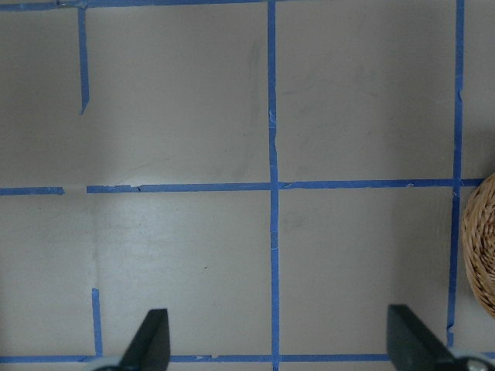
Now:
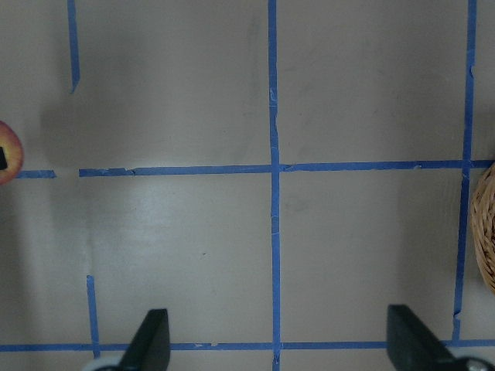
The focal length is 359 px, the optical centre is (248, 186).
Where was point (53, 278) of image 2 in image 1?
[59, 291]
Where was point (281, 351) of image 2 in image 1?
[280, 363]
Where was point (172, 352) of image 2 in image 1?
[172, 364]
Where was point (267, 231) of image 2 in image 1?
[267, 246]
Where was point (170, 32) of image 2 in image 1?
[175, 58]
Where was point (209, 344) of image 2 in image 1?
[210, 356]
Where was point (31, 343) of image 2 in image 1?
[36, 355]
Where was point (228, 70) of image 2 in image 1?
[230, 93]
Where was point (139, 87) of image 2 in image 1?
[145, 109]
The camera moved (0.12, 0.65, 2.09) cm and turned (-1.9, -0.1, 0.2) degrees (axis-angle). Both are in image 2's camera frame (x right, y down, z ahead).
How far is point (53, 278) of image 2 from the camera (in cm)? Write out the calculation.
Same point in image 1: (59, 291)
Lens distortion: small
Without the rotation = (59, 291) rotated by (1.9, 0.1, -0.2) degrees = (62, 279)
Disparity in x = 62 - 53 = 9 px, too small to triangulate
Depth by eye ≈ 48.0 cm
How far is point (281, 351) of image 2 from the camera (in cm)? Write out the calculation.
Same point in image 1: (280, 363)
Lens distortion: small
Without the rotation = (280, 363) rotated by (1.9, 0.1, -0.2) degrees = (281, 348)
Disparity in y = 348 - 351 = -3 px, too small to triangulate
Depth by eye ≈ 49.1 cm
